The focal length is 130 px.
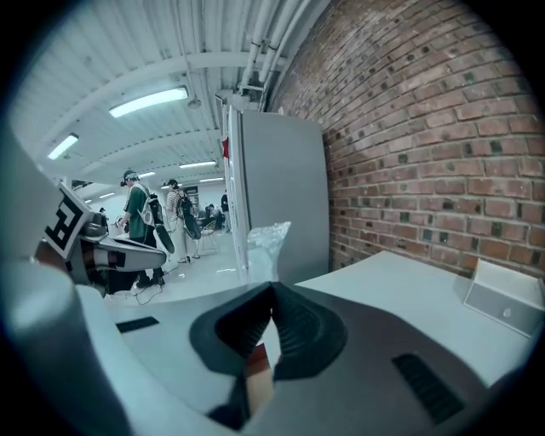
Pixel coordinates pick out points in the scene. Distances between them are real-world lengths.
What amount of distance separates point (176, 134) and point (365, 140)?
3794 millimetres

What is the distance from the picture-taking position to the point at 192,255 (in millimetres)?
2610

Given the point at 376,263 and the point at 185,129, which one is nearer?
the point at 376,263

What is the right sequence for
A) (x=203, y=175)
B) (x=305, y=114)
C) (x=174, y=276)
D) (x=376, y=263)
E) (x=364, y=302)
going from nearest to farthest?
(x=364, y=302) → (x=376, y=263) → (x=305, y=114) → (x=174, y=276) → (x=203, y=175)

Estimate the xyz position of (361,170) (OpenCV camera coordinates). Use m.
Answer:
(0.453, -0.246, 0.563)

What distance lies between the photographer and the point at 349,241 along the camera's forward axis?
707 millimetres

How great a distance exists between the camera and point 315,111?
2.584 ft

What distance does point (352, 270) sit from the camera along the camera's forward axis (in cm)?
40.4

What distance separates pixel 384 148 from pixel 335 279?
58.5 centimetres

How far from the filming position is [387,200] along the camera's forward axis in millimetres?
459

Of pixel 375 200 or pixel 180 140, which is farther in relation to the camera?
pixel 180 140

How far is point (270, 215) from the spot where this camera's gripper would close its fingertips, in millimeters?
540

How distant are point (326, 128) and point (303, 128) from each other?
0.215 m

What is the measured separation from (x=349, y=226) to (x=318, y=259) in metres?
0.284

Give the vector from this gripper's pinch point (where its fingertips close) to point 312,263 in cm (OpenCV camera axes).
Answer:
(25.9, 23.3, 66.7)

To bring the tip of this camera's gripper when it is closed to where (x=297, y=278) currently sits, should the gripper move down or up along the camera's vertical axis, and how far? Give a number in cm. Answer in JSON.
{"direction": "down", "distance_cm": 31.6}

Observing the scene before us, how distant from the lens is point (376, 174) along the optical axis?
1.597ft

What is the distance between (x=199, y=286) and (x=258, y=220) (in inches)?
65.29

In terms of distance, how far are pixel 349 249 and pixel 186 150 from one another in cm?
475.8

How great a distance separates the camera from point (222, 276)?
5.972ft

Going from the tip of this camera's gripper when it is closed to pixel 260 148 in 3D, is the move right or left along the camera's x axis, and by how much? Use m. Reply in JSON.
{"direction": "left", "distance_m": 0.058}

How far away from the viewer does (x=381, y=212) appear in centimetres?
49.1

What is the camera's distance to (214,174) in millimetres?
4021

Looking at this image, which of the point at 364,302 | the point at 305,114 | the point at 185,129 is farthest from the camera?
the point at 185,129

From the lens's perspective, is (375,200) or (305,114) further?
(305,114)

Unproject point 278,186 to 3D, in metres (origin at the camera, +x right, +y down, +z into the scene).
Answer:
(0.029, -0.161, 0.642)

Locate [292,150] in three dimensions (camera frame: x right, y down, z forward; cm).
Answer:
(10.5, -37.1, 64.6)
